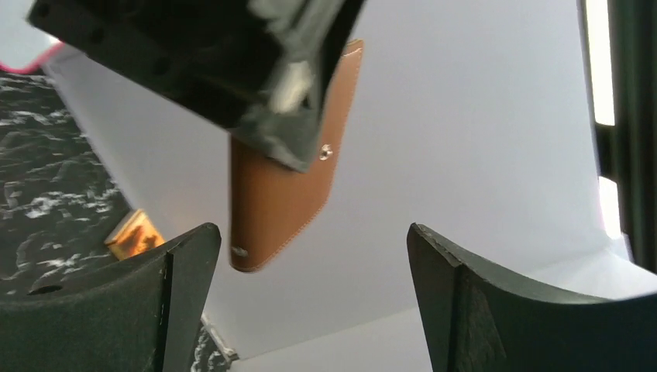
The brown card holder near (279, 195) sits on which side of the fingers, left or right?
I'm going with left.
